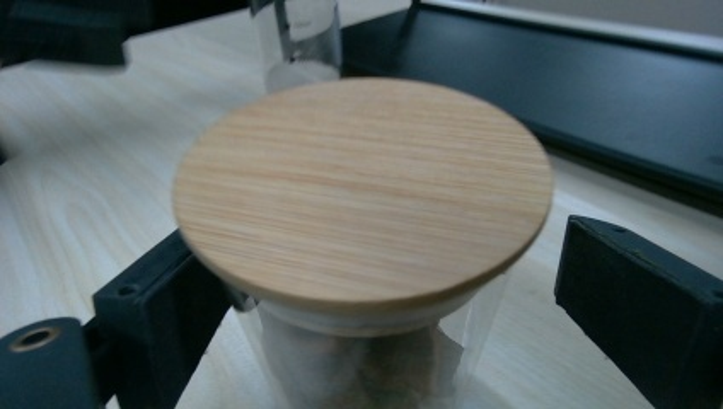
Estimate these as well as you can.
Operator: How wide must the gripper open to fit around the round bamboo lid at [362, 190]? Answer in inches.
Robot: Something like 2.4 in.
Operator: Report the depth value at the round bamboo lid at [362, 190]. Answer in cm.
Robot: Close to 6.3 cm.
